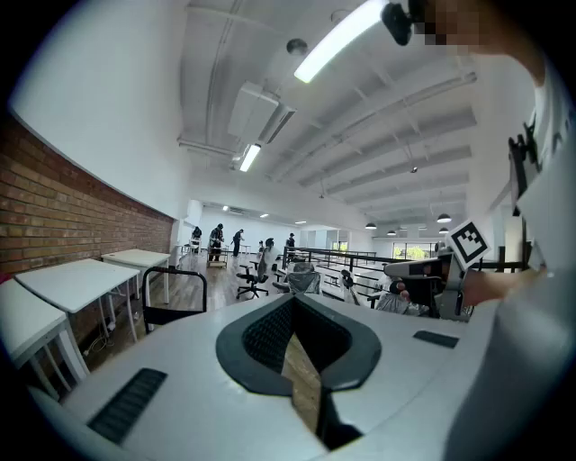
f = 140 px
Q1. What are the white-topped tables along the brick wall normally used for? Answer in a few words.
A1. Working or placing things on

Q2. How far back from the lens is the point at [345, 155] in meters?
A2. 3.21 metres

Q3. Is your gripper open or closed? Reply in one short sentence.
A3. Your gripper looks open.

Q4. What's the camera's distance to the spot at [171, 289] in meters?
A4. 1.89 metres

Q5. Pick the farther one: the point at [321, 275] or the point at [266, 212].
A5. The point at [266, 212]

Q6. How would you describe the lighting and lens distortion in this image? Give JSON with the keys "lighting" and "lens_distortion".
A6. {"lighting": "bright", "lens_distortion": "strong fisheye"}

